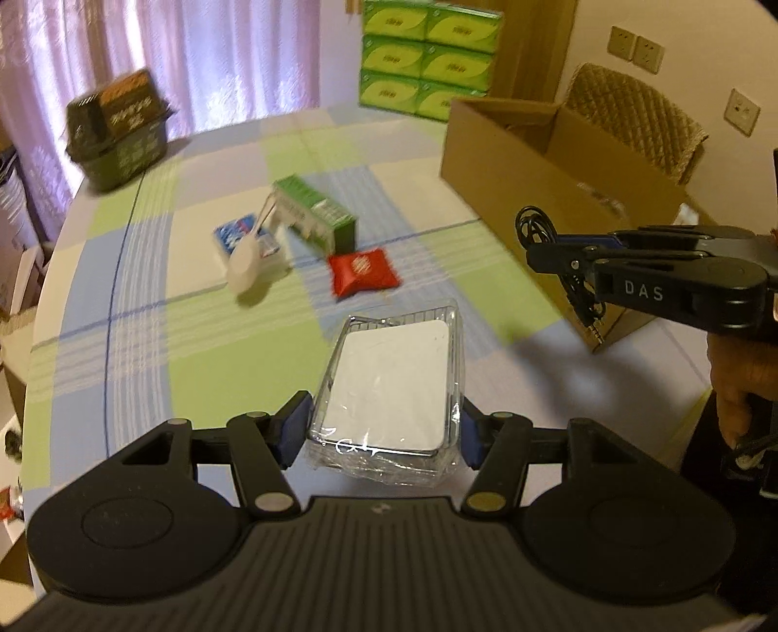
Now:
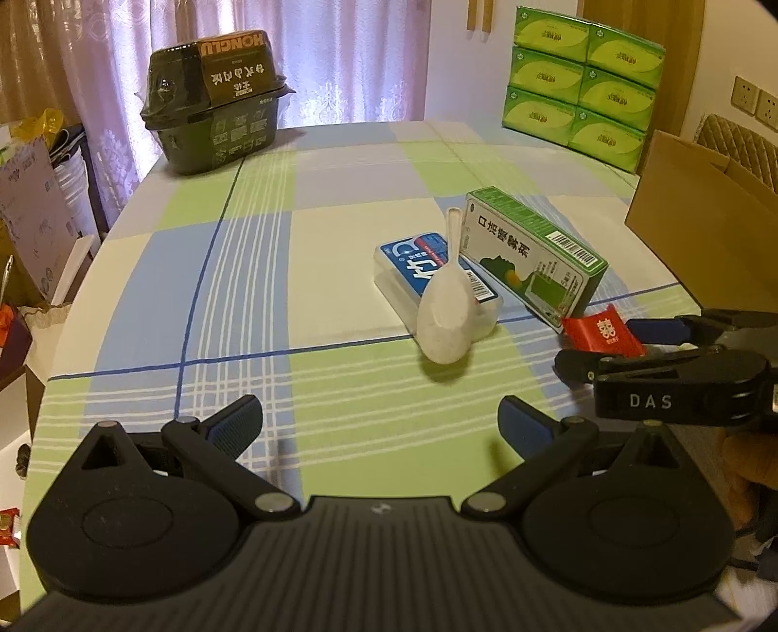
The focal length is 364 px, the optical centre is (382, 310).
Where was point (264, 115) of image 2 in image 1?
[155, 136]
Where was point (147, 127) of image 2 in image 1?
[72, 160]
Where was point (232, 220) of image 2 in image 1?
[135, 225]
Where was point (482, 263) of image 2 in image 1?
[289, 228]
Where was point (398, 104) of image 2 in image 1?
[296, 84]
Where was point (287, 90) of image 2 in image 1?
[171, 112]
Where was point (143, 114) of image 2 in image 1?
[68, 151]
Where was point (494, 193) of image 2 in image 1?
[290, 180]
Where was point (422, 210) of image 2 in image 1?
[260, 195]
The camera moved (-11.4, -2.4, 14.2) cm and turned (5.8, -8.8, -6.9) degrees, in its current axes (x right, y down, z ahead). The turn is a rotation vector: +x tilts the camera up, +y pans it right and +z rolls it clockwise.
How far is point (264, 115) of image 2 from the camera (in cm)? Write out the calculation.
Match in image 1: (155, 136)
Lens distortion: too large to triangulate
Depth: about 41.9 cm
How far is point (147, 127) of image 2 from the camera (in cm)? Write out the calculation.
Match in image 1: (72, 160)
Lens distortion: too large to triangulate
Depth: about 33.2 cm
